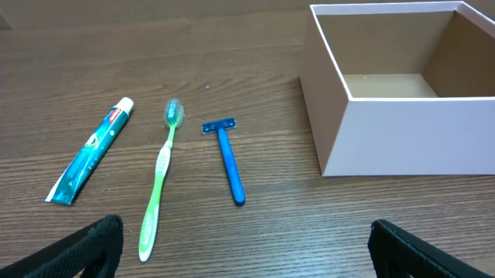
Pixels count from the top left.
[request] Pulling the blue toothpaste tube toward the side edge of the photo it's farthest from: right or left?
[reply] Right.
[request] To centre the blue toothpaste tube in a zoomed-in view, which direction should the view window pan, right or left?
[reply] Left.
